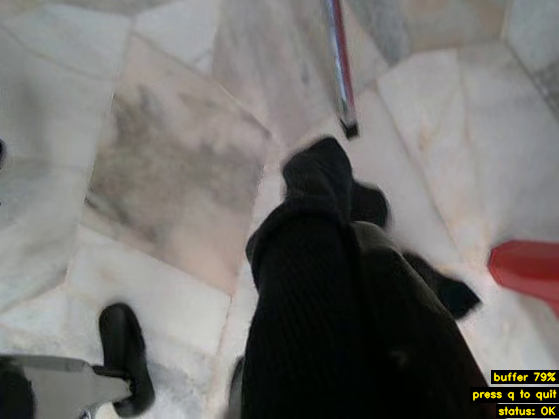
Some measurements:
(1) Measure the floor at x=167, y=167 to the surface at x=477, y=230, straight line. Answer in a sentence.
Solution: The distance separating the floor at x=167, y=167 and the surface at x=477, y=230 is roughly 564 millimetres.
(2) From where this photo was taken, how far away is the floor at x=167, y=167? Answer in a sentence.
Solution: The depth of the floor at x=167, y=167 is 651 millimetres.
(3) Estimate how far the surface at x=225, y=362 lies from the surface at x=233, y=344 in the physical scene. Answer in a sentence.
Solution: The distance of the surface at x=233, y=344 from the surface at x=225, y=362 is about 36 millimetres.
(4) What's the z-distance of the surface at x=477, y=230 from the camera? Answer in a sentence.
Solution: The image puts the surface at x=477, y=230 at a depth of 610 millimetres.
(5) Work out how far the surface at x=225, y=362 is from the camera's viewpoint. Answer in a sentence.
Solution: Seen from the camera, the surface at x=225, y=362 lies at a depth of 626 millimetres.
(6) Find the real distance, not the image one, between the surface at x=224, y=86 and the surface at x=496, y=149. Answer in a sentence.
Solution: The distance separating the surface at x=224, y=86 and the surface at x=496, y=149 is roughly 499 millimetres.
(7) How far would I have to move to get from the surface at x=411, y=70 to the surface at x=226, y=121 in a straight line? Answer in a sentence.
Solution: The direct distance between the surface at x=411, y=70 and the surface at x=226, y=121 works out to 347 millimetres.
